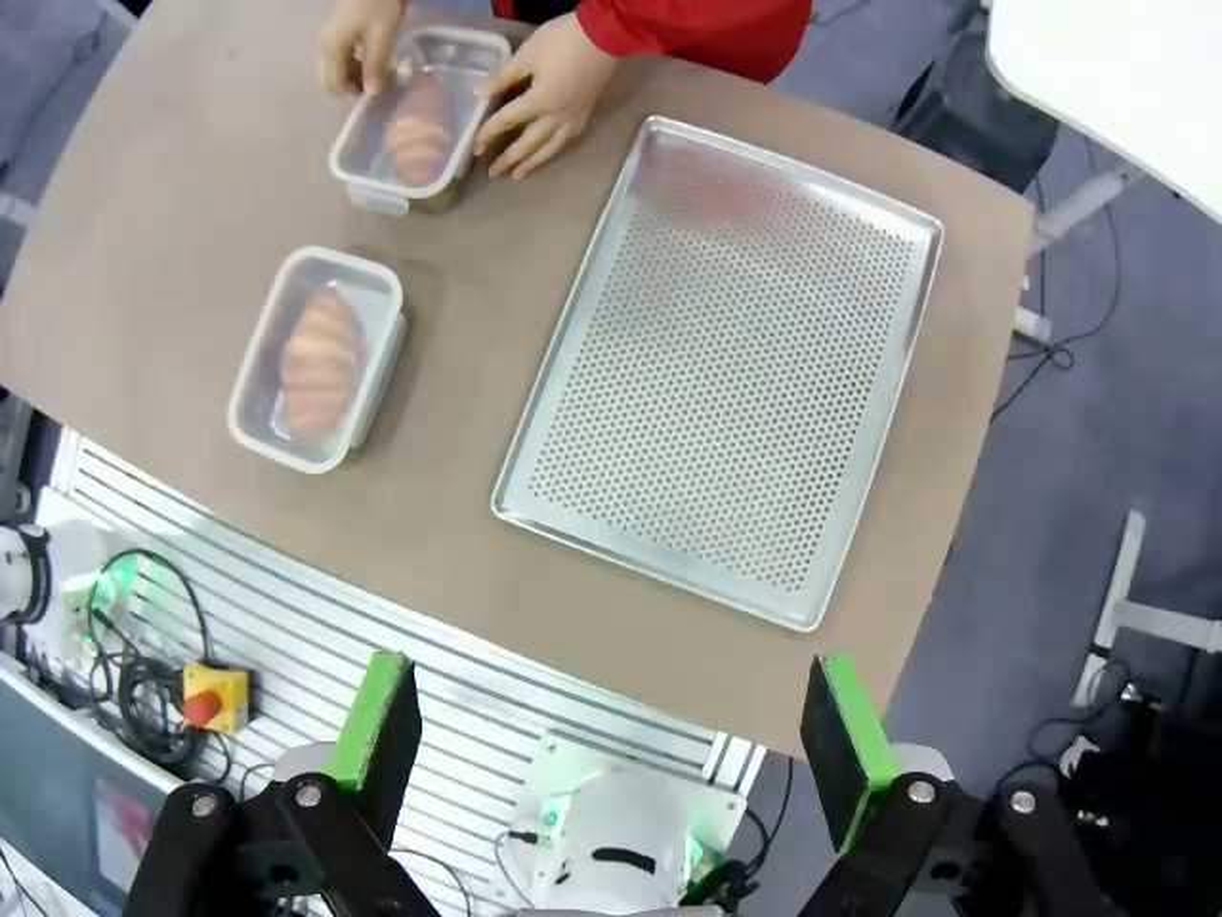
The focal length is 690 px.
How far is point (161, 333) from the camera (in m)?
0.642
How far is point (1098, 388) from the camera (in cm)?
142.2
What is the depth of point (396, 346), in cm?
60.1
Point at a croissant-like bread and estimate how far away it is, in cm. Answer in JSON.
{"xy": [321, 348], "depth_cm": 58.5}
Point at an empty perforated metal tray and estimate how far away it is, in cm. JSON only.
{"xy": [730, 365], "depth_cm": 60.0}
